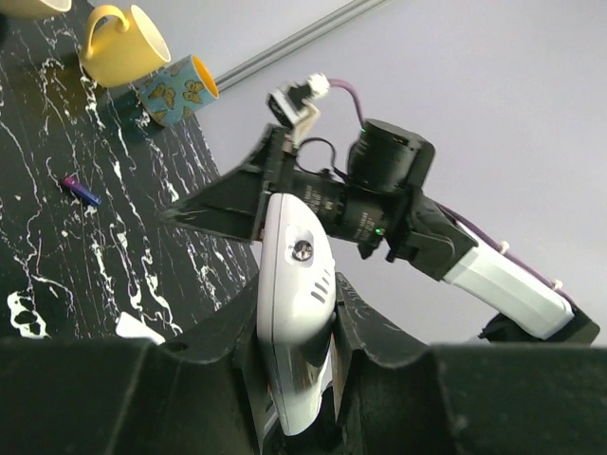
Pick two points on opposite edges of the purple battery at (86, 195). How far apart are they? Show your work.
Real span: about 4.2 cm
Endpoints: (65, 179), (99, 204)
Span in the image = sqrt((99 - 65)^2 + (204 - 179)^2) = 42 px
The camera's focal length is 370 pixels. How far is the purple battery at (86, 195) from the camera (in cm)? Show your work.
Depth = focal length * real span / span in the image = 370 * 4.2 / 42 = 37.0 cm
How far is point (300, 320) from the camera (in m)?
0.087
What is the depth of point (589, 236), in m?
0.765
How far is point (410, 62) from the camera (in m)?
0.859
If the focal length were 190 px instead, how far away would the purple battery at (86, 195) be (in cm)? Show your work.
Depth = focal length * real span / span in the image = 190 * 4.2 / 42 = 19.0 cm
